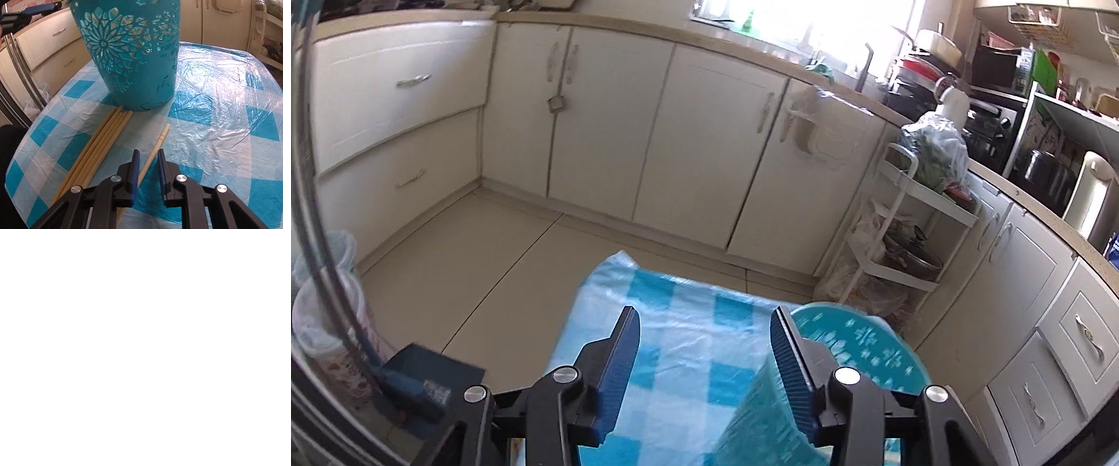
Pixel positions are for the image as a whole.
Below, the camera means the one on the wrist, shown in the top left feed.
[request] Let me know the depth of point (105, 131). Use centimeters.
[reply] 15.8 centimeters.
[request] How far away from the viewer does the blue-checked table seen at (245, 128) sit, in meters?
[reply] 0.126 meters.
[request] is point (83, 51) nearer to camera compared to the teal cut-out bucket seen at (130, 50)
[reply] No.
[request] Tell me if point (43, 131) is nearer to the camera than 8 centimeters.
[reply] No.
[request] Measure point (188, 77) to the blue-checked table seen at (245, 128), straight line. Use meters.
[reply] 0.129 meters.
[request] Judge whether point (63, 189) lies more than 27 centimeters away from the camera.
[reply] No.
